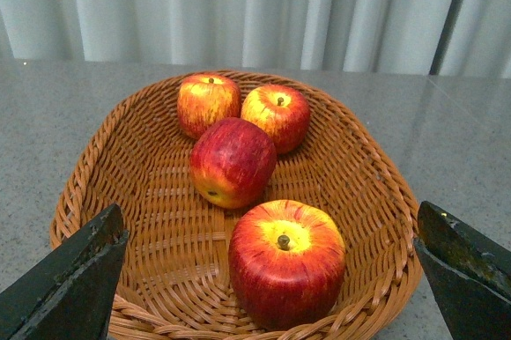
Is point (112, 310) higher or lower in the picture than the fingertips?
lower
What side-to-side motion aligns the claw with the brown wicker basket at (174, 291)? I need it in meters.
left 0.046
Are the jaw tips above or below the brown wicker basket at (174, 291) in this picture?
above
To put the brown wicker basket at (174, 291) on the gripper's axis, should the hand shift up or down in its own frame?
down
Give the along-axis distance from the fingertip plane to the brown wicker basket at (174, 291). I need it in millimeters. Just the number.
70
